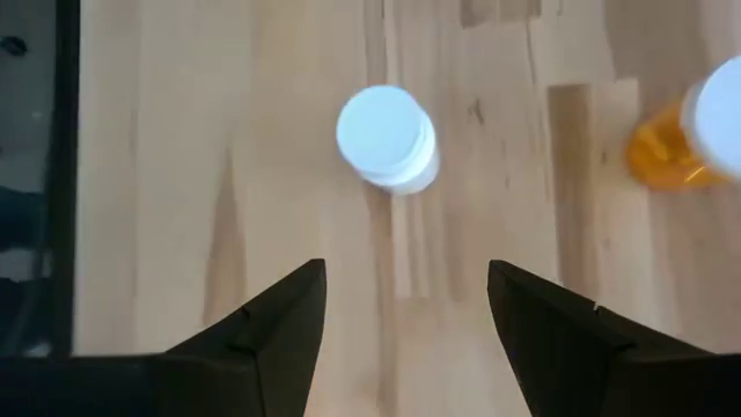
(1) Please say if the white cap near (711, 111) is on the left or right of the tool.
Solution: right
(2) Robot, how far forward along the approach axis is the white cap near (711, 111) from your fingertips (millimeters)?
Solution: 37 mm
